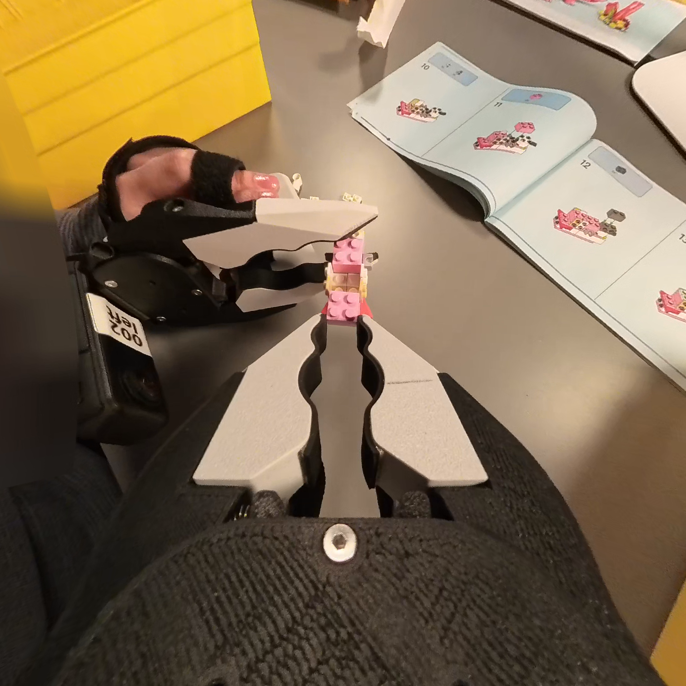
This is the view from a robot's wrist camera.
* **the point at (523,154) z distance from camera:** 9.1 in
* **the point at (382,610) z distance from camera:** 1.7 in
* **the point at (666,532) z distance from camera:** 7.0 in
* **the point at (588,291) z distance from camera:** 8.6 in
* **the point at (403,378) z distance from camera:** 3.7 in
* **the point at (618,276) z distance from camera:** 8.7 in
